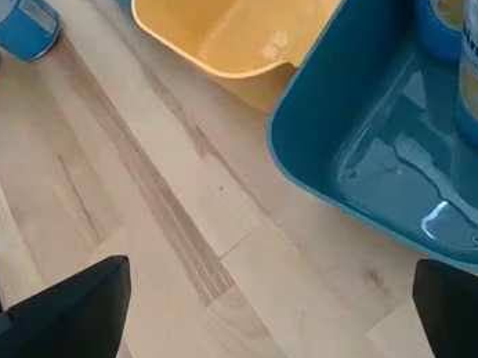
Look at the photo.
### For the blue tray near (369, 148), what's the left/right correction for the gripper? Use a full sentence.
Relative to the jaws, the side-to-side position of the blue tray near (369, 148) is 8.0 cm to the right.

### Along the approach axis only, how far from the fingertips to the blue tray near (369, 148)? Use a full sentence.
The approach depth from the fingertips to the blue tray near (369, 148) is about 18.8 cm.

